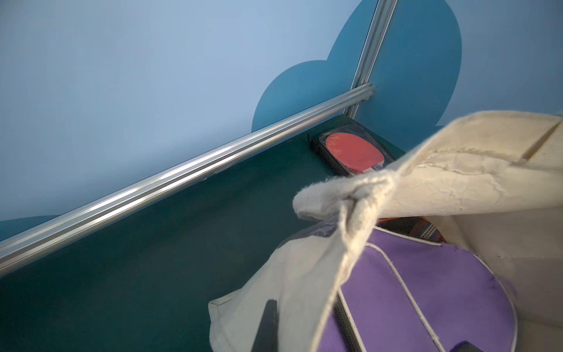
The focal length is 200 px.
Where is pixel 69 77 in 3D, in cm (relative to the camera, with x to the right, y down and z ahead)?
(-27.1, -13.4, 25.5)

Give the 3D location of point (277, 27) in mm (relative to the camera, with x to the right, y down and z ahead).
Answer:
(-1, -291, 384)

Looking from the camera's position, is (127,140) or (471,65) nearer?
(127,140)

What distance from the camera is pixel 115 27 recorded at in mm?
254

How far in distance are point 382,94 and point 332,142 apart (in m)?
0.256

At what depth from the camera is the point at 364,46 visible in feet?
1.856

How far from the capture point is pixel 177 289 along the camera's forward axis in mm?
326

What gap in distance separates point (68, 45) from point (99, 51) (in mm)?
28

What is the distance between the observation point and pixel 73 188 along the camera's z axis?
333 mm

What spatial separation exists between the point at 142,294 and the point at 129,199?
0.157 m

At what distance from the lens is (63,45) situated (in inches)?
9.32

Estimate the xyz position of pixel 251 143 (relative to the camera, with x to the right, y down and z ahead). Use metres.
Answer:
(-0.064, -0.097, 0.471)

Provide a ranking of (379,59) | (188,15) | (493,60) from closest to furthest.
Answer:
(188,15) < (493,60) < (379,59)

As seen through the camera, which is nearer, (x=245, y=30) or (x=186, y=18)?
(x=186, y=18)

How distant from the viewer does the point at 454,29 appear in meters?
0.448

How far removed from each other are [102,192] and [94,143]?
9.9 centimetres

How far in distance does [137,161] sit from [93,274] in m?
0.192

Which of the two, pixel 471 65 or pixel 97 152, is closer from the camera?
pixel 97 152

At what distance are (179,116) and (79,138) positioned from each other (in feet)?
0.486

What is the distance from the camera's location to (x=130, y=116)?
32.2 cm

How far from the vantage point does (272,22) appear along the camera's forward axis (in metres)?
0.372

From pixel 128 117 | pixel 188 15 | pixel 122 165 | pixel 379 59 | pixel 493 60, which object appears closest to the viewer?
pixel 188 15

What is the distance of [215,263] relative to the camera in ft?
1.162
